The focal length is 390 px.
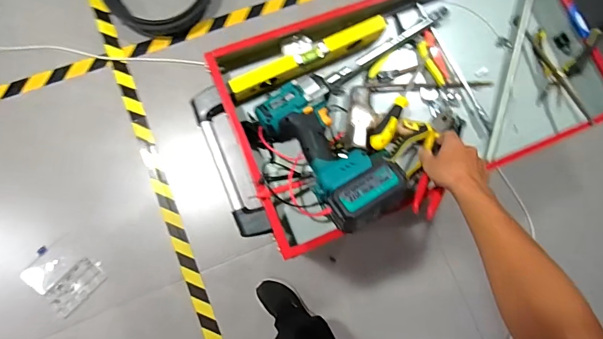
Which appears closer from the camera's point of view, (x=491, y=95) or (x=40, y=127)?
(x=491, y=95)

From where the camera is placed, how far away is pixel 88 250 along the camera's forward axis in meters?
1.247

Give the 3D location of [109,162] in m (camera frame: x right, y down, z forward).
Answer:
(-0.639, -0.026, 1.311)

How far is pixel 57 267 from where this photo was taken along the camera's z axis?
1.223 m

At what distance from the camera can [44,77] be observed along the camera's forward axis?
4.275ft

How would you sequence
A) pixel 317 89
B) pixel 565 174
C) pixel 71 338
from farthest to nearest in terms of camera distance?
pixel 565 174
pixel 71 338
pixel 317 89

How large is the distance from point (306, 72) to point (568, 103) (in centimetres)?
48.1

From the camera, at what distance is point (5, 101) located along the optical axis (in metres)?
1.287

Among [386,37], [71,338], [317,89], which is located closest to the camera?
[317,89]

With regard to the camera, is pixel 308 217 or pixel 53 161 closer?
pixel 308 217

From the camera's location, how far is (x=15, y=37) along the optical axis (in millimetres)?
1345

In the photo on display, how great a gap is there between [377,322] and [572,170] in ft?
2.975

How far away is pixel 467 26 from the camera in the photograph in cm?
73.1

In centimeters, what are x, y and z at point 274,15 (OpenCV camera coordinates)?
(-9.8, -56.1, 139.7)

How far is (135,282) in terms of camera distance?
49.34 inches

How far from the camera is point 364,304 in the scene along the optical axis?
1.303 meters

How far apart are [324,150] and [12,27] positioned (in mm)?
1348

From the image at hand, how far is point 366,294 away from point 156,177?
0.793 metres

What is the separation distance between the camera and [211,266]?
1.267m

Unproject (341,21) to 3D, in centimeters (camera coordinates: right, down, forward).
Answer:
(7.1, -26.0, 66.8)

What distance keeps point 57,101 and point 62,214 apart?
0.381 meters

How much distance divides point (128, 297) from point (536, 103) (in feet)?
4.041

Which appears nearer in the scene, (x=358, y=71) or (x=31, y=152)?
(x=358, y=71)
